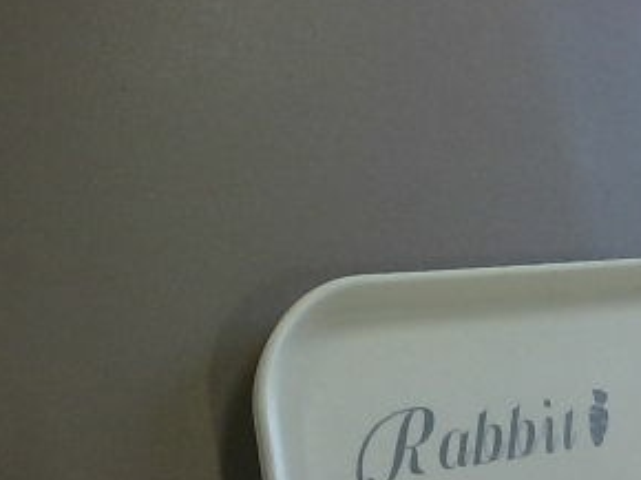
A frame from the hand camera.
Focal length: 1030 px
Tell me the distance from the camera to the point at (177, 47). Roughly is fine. About 293 mm
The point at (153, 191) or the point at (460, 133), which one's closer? The point at (153, 191)
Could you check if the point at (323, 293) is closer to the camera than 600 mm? Yes
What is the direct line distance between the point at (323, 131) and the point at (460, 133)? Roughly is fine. About 49 mm
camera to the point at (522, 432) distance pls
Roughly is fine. About 298 mm
